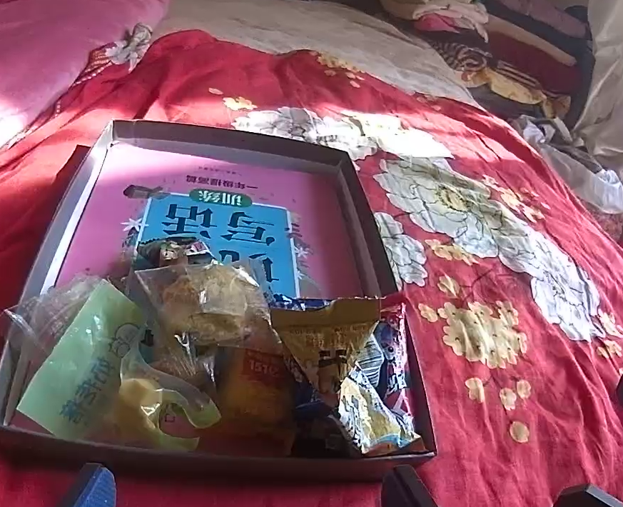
Operator: What depth would a depth sensor at the camera report for the snack packets near (205, 359) in cm? Answer in JSON.
Robot: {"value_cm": 21.1}
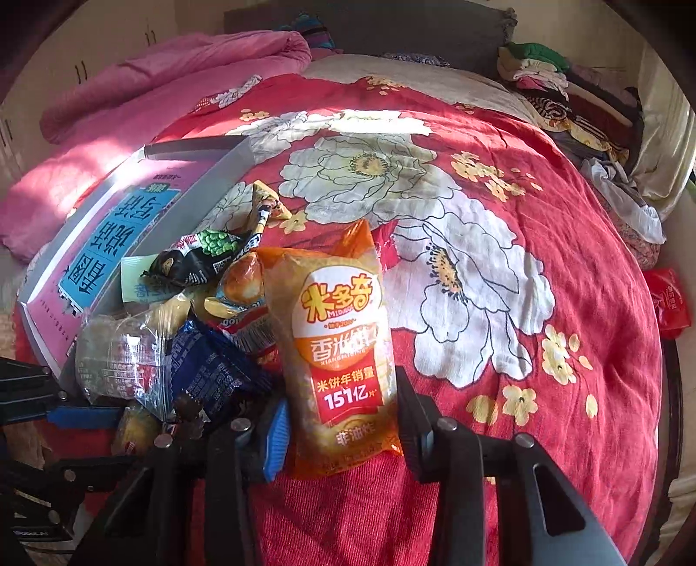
Operator: What depth would a depth sensor at the camera report for the orange rice cracker bag near (343, 348) in cm? Answer in JSON.
Robot: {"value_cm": 8.9}
